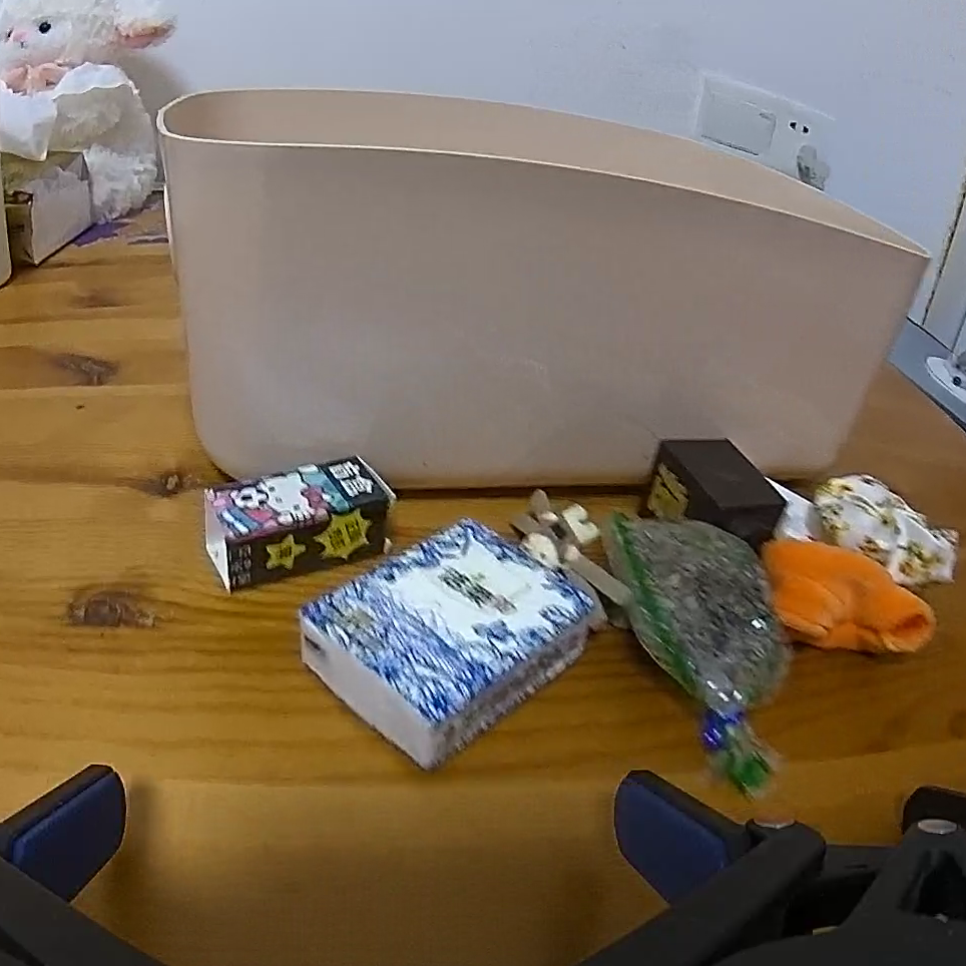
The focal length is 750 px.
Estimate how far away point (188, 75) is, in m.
0.526
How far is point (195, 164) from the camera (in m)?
0.165
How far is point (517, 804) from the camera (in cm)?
16.7
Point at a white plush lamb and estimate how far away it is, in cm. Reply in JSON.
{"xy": [62, 29], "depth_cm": 40.3}
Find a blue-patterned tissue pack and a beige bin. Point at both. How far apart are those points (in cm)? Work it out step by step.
Blue-patterned tissue pack: pixel (435, 643), depth ~ 17.2 cm
Beige bin: pixel (452, 291), depth ~ 19.1 cm
Gap in the image plane ~ 9.4 cm
Depth gap = 19.1 - 17.2 = 1.9 cm
Distance = sqrt(gap in the image plane**2 + depth gap**2) = sqrt(9.4**2 + 1.9**2) = 9.6 cm
